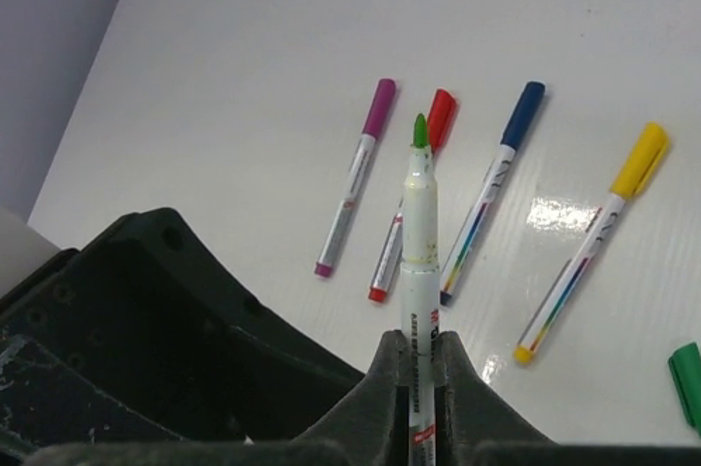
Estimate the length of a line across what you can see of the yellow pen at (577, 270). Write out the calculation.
Real size ≈ 14.0 cm
Opposite edges: (522, 364), (662, 128)
Size in the image = √((662 - 522)² + (364 - 128)²) = 274 px
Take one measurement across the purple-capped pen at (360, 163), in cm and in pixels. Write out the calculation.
Real size ≈ 14.0 cm
Opposite edges: (322, 275), (390, 80)
Size in the image = √((390 - 322)² + (275 - 80)²) = 207 px
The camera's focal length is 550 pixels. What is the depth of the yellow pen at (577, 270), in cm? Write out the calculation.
Depth = focal length × real size / size in the image = 550 × 14.0 / 274 = 28.1 cm
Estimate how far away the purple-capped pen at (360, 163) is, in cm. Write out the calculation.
Depth = focal length × real size / size in the image = 550 × 14.0 / 207 = 37.2 cm
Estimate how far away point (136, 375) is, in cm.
16.1
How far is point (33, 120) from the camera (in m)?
0.587
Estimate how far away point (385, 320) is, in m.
0.339
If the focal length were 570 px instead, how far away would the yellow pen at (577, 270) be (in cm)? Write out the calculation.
Depth = focal length × real size / size in the image = 570 × 14.0 / 274 = 29.1 cm
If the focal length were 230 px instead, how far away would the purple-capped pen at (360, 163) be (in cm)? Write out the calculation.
Depth = focal length × real size / size in the image = 230 × 14.0 / 207 = 15.6 cm
